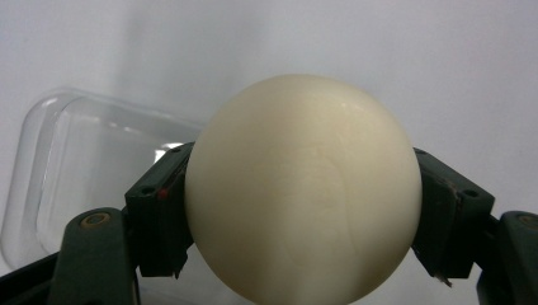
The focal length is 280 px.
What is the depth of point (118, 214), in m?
0.068
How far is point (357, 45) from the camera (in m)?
0.134
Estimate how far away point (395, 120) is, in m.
0.075
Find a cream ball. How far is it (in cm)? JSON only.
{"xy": [303, 186], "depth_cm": 6.7}
